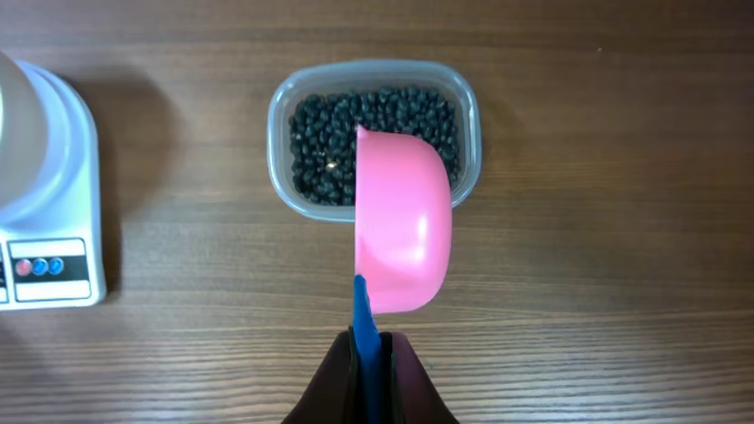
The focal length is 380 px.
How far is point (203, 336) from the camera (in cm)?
35.6
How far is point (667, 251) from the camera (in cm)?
36.3
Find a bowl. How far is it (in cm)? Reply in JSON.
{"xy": [359, 75], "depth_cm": 29.3}
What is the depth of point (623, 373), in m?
0.361
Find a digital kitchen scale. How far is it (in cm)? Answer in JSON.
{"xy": [51, 227], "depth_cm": 33.2}
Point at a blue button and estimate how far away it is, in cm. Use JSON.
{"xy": [55, 263], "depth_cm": 33.5}
